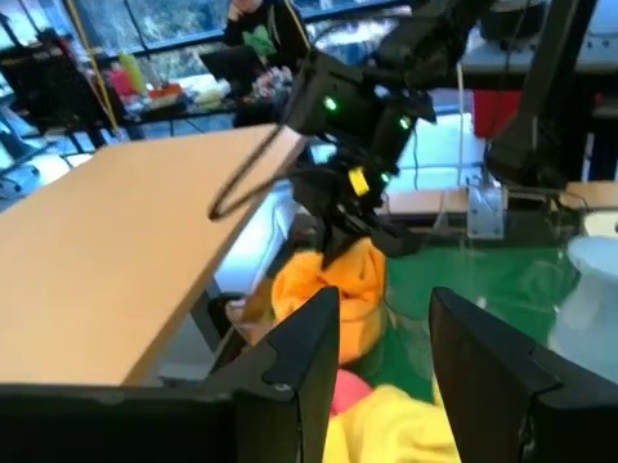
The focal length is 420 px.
far object point (482, 30) vs point (298, 269)	point (482, 30)
viewer distance to point (483, 90)	86.7 centimeters
camera-to-point (399, 196) distance	73.5 centimeters
depth order point (231, 121) vs point (473, 356) - farther	point (231, 121)
range to point (256, 417)	4.3 centimeters
point-to-point distance point (399, 196)–point (482, 30)	53.3 centimeters
true distance point (298, 269) to point (483, 90)	63.5 centimeters
